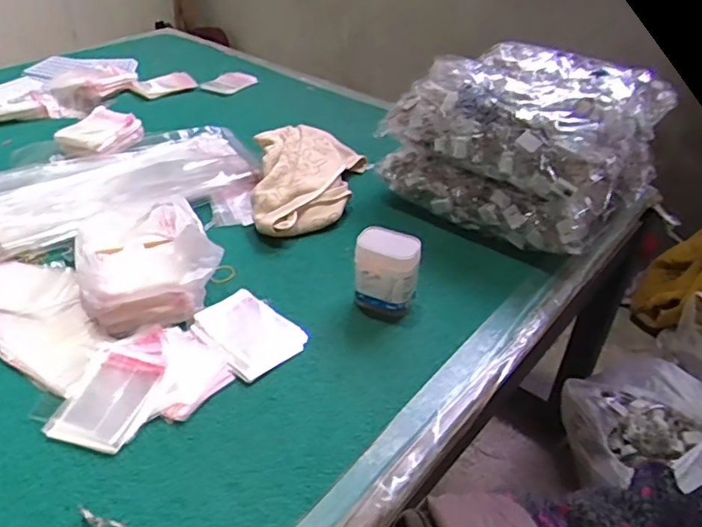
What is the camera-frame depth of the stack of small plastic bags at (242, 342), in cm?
60.2
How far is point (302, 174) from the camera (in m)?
0.781
